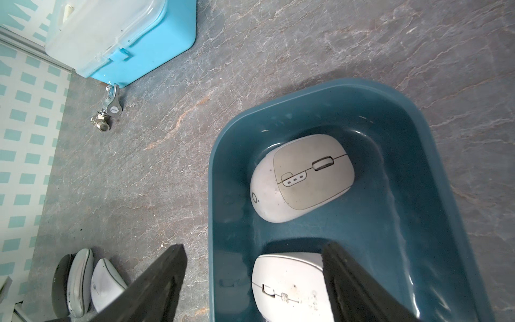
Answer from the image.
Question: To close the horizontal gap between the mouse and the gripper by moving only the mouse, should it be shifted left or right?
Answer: Left.

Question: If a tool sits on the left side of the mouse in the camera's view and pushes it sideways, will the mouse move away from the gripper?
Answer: Yes.

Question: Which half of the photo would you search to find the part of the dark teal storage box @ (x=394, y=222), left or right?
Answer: Right.

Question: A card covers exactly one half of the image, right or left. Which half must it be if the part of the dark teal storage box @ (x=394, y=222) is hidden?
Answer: Right.

